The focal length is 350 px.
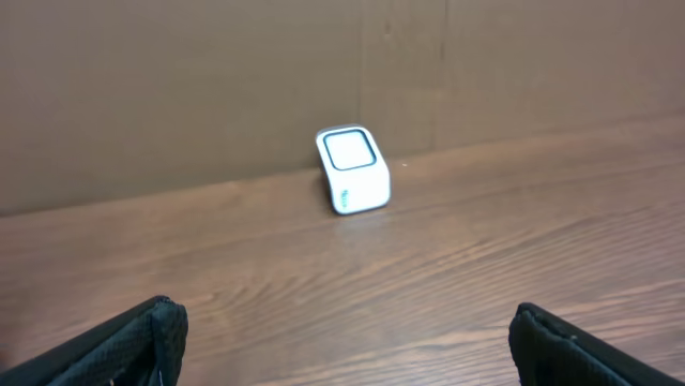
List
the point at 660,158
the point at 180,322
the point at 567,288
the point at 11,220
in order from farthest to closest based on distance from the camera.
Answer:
1. the point at 660,158
2. the point at 11,220
3. the point at 567,288
4. the point at 180,322

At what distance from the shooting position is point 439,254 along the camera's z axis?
0.460 m

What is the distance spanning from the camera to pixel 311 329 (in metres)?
0.378

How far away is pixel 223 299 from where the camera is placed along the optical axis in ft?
1.361

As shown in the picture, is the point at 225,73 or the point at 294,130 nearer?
the point at 225,73

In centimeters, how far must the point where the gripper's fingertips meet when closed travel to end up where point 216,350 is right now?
32.5

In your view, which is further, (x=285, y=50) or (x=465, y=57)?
(x=465, y=57)

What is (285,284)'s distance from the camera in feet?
1.413

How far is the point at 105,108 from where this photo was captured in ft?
1.791

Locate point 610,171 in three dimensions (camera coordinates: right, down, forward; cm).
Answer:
(46.5, -4.0, 60.1)

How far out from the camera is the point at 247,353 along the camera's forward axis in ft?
1.177

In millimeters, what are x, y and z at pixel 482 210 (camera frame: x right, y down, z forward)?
(210, 25, 529)

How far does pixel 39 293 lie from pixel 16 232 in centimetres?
17.3

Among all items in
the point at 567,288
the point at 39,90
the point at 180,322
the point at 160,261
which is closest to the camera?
the point at 180,322

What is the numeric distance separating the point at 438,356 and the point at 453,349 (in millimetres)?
18

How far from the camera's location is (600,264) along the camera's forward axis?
433 mm

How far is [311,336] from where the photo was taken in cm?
37.2

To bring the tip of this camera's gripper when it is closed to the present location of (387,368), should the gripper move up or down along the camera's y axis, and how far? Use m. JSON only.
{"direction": "down", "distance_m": 0.137}

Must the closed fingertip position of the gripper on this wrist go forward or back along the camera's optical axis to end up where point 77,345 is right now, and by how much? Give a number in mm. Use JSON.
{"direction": "back", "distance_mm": 30}

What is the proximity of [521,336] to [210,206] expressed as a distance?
0.548 meters

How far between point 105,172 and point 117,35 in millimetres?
241

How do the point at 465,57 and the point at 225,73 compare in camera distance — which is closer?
the point at 225,73

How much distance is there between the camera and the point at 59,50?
49.0 centimetres

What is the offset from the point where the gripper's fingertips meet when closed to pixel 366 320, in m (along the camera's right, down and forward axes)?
(0.026, 0.106, 0.290)

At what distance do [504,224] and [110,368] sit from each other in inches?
20.26

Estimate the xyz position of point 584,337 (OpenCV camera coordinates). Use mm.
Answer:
(50, 30, 72)

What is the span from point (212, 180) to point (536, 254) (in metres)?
0.536
